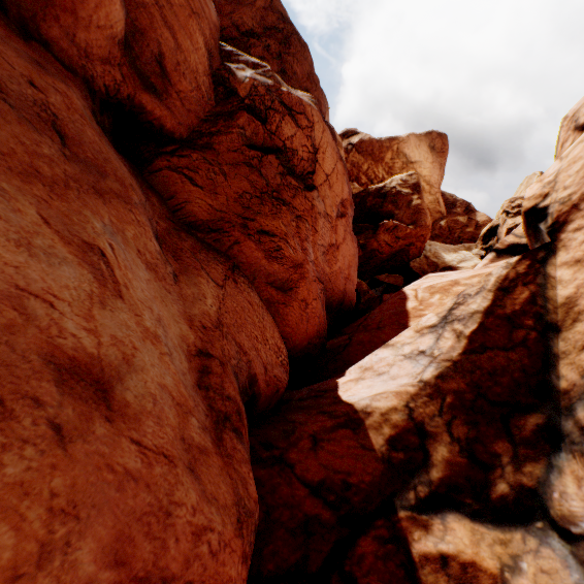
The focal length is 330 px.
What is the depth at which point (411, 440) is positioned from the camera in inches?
320

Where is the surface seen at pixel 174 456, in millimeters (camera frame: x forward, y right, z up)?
(4642, -1618, -2275)

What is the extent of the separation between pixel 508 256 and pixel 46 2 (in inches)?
770

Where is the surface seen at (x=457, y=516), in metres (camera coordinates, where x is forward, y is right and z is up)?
(7.30, 3.64, -4.92)

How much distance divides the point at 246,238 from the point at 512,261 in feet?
27.6

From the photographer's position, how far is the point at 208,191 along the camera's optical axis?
42.2 feet

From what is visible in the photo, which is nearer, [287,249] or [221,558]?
[221,558]

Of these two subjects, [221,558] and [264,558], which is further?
[264,558]

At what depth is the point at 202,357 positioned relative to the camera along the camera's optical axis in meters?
6.85

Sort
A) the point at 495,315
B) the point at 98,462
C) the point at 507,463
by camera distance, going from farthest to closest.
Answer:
the point at 495,315 → the point at 507,463 → the point at 98,462

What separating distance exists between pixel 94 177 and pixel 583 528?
1240 centimetres

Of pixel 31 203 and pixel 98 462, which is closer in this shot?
pixel 98 462

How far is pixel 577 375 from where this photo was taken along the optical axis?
7.56 metres

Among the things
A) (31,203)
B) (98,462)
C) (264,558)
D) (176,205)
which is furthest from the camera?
(176,205)

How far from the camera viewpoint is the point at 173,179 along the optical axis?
12338 mm

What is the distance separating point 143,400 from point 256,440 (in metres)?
4.31

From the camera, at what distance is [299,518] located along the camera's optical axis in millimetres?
7225

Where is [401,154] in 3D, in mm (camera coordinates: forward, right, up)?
(48980, 16539, 20729)

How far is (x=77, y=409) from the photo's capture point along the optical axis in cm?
384

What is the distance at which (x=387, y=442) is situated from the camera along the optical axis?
8.08 metres

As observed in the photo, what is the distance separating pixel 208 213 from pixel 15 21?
23.4 ft

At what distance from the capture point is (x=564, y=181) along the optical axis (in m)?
9.59

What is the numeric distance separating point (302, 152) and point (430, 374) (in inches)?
575
